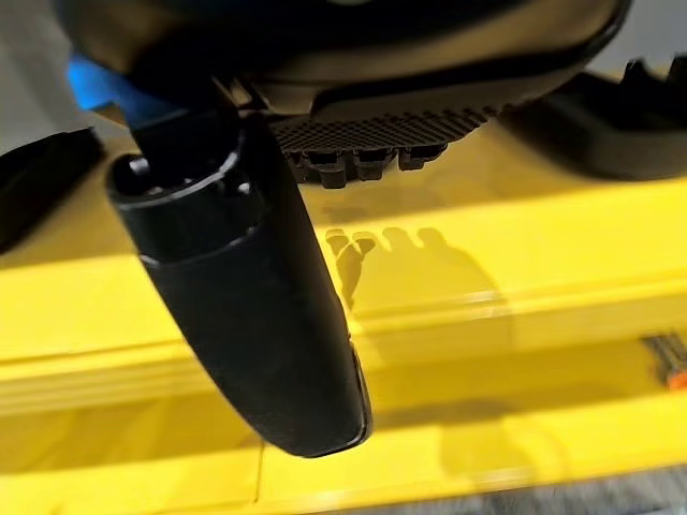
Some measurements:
the surface at (283, 427) camera depth	8.9 centimetres
the surface at (496, 304) vs the surface at (370, 270) closest	the surface at (496, 304)
depth at the surface at (345, 383)	9.0 centimetres
more distant of the surface at (278, 255) / the surface at (508, 321)	the surface at (508, 321)
the surface at (428, 37) depth from viewpoint	4.5 centimetres
direct distance the surface at (508, 321)–the surface at (370, 270)	8.3 centimetres
